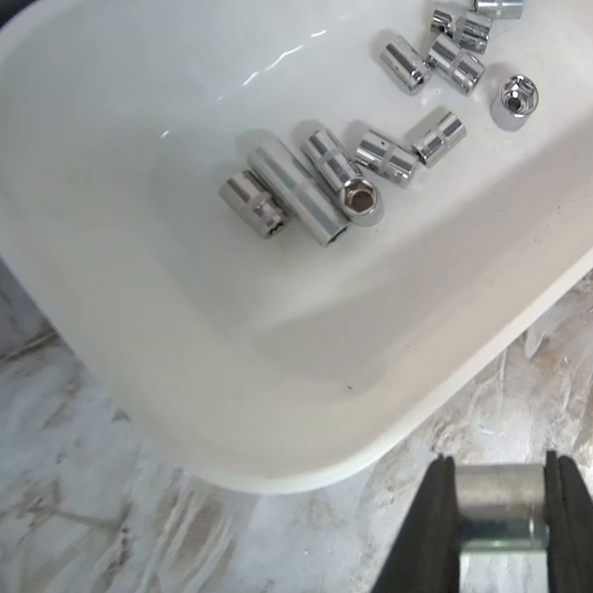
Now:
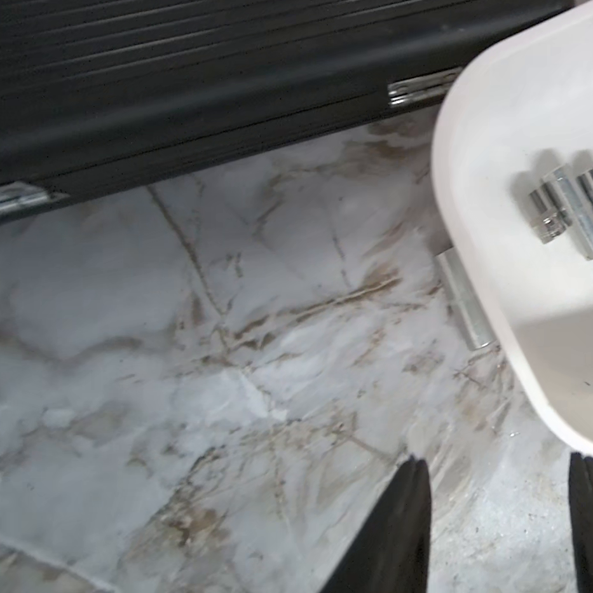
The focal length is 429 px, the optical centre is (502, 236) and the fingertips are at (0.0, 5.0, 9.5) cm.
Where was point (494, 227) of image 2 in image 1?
[186, 235]
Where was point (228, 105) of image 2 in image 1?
out of view
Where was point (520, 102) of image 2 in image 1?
[194, 79]
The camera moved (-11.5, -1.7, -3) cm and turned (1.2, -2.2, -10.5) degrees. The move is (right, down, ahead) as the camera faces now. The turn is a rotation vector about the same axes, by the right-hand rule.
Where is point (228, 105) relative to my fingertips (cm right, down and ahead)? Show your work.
In image 1: out of view, so can't triangulate
Depth by eye ≈ 15.3 cm
Right of the camera ≈ -9.8 cm
Down from the camera ≈ -4.4 cm
Offset = (right, down, depth) − fingertips = (-9.8, -4.4, 15.3) − (0.0, 5.0, 9.5) = (-9.8, -9.4, 5.8) cm
Would the fingertips close on that exact spot? no
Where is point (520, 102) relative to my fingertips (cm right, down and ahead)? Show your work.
In image 1: (194, 79)
Lens distortion: small
With the camera's turn undone = (194, 79) rotated by (-1.2, 2.2, 10.5) degrees = (252, 43)
Parallax in x = 252 − 520 = -268 px
Pixels from centre = 252 − 502 = -250 px
Depth = (focal length × move right − pixels from centre × move ahead) ÷ parallax = (429 × (-11.5) − (-250) × (-3)) ÷ (-268) = (-4933.5 − 750) ÷ (-268) = -5683.5 ÷ (-268) = 21.2 cm
Right of the camera ≈ 0.9 cm
Down from the camera ≈ -6.2 cm
Offset = (right, down, depth) − fingertips = (0.9, -6.2, 21.2) − (0.0, 5.0, 9.5) = (0.9, -11.2, 11.7) cm
Would the fingertips close on that exact spot? no
